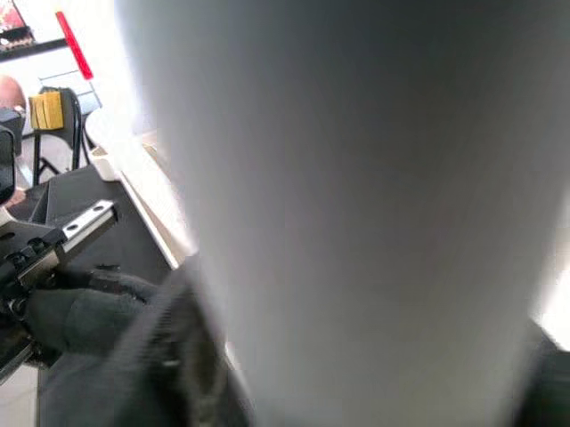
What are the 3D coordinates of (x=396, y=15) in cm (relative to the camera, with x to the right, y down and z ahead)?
(0.9, -1.6, 3.0)

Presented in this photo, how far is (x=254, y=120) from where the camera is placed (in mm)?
36

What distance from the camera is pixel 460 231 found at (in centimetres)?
3.8

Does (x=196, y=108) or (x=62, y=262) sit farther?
(x=62, y=262)

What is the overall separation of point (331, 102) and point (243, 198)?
1.5cm

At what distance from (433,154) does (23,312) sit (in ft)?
0.633

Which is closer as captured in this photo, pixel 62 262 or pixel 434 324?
pixel 434 324

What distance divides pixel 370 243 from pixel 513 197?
1.5cm

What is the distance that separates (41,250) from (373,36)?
0.592 feet

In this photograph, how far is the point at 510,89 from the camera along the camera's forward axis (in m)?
0.033

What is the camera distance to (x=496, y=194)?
0.036 meters

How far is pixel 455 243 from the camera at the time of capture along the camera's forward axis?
3.9 cm

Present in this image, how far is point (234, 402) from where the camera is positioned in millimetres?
69

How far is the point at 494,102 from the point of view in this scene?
0.033 m

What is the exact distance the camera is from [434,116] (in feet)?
0.109

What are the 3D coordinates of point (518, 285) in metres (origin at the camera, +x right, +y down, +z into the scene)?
(0.027, 0.009, 0.042)

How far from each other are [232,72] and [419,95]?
1.8 centimetres

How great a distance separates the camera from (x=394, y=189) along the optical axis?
36mm

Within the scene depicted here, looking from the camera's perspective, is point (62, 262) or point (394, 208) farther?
point (62, 262)

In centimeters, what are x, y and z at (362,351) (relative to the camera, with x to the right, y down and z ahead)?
(1.0, 1.9, 4.7)

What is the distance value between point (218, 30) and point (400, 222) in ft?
0.085
